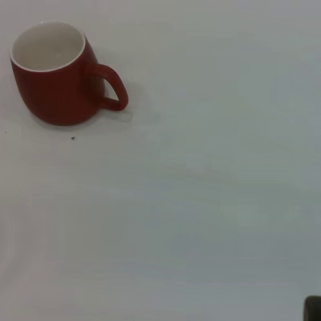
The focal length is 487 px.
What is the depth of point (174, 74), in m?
0.634
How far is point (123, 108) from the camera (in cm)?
58.7
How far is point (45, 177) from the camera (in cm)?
55.0
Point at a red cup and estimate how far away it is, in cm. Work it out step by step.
Position in the image: (57, 89)
Opposite edges: (18, 87), (97, 61)
Size in the image = √((97 - 18)² + (87 - 61)²) = 83 px
Actual size ≈ 8.9 cm
Distance from the camera = focal length · actual size / size in the image = 487 · 8.9 / 83 = 52.2 cm
